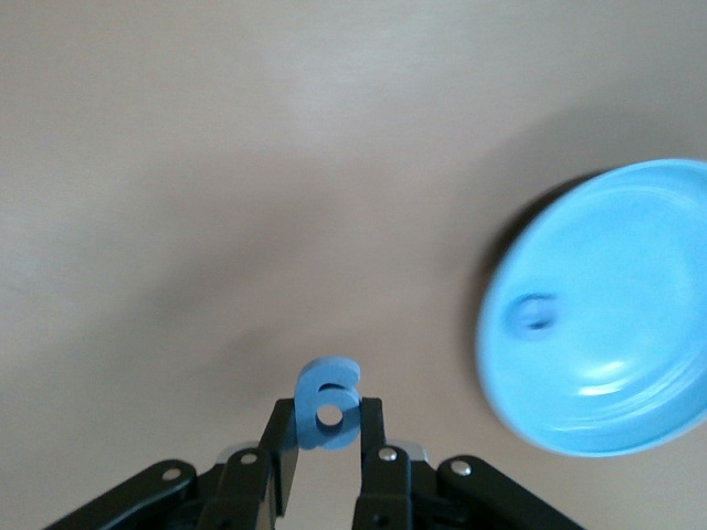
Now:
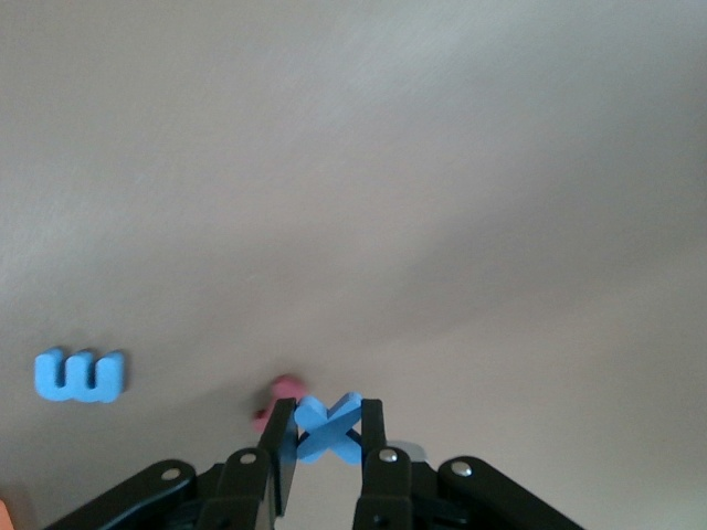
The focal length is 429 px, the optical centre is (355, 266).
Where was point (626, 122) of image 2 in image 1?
[333, 350]
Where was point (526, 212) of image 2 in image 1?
[251, 423]
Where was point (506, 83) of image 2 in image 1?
[213, 333]
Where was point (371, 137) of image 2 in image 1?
[101, 382]
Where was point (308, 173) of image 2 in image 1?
[52, 412]
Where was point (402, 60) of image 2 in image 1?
[116, 325]
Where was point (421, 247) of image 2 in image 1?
[161, 454]
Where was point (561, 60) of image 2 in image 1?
[262, 310]
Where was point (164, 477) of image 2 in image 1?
on the gripper
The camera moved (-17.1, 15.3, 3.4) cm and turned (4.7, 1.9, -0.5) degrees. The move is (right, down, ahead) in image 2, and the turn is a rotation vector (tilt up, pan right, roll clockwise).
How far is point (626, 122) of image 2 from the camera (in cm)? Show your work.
Same point in image 1: (333, 350)
Lens distortion: small
With the camera's turn undone = (333, 350) rotated by (-4.7, -1.9, 0.5) degrees = (317, 387)
Shift in x = 317 - 626 = -309 px
Pixels from centre = 317 - 355 = -38 px
Depth = (focal length × move right - pixels from centre × move ahead) / shift = (429 × (-17.1) - (-38) × 3.4) / (-309) = (-7335.9 - (-129.2)) / (-309) = -7206.7 / (-309) = 23.3 cm
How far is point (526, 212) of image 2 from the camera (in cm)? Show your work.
Same point in image 1: (251, 423)
Lens distortion: small
With the camera's turn undone = (251, 423) rotated by (-4.7, -1.9, 0.5) degrees = (230, 465)
Shift in x = 230 - 526 = -296 px
Pixels from centre = 230 - 355 = -125 px
Depth = (focal length × move right - pixels from centre × move ahead) / shift = (429 × (-17.1) - (-125) × 3.4) / (-296) = (-7335.9 - (-425)) / (-296) = -6910.9 / (-296) = 23.3 cm
